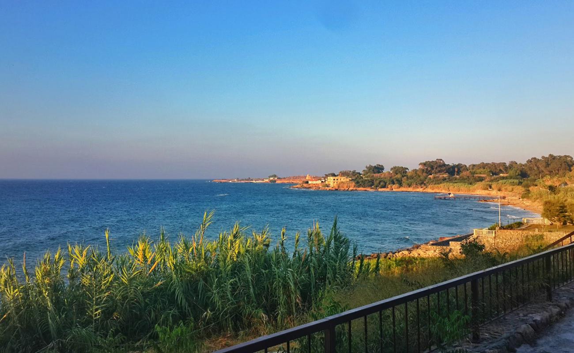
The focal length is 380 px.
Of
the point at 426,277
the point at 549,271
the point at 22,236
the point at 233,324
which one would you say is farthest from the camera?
the point at 22,236

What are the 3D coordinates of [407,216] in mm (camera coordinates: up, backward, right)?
(-8020, -75375, 24150)

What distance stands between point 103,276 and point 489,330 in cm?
816

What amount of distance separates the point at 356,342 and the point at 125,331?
6391 millimetres

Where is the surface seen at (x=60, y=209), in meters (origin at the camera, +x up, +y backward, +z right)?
(-6.86, -77.31, -46.59)

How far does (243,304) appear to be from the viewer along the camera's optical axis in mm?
9039

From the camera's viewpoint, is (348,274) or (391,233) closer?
(348,274)

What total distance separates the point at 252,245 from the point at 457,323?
7.44 metres

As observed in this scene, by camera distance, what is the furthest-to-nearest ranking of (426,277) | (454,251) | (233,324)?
(454,251) > (233,324) > (426,277)

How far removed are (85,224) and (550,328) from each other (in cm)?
6032

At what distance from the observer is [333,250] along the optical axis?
10516mm

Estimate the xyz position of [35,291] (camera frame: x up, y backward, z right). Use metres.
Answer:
(-2.55, -8.30, -5.56)

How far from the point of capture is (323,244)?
1062cm

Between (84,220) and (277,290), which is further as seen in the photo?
(84,220)

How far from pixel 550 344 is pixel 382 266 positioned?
13.7m

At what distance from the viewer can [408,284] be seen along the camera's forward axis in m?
6.25

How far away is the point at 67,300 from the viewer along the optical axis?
8336 millimetres

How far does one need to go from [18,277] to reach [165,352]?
586cm

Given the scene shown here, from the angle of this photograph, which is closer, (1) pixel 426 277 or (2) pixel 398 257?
(1) pixel 426 277

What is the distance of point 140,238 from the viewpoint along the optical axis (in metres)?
10.3

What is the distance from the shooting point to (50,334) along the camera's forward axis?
25.5 feet

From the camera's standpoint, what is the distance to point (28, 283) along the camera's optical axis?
8.46 meters

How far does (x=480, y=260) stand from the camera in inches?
310
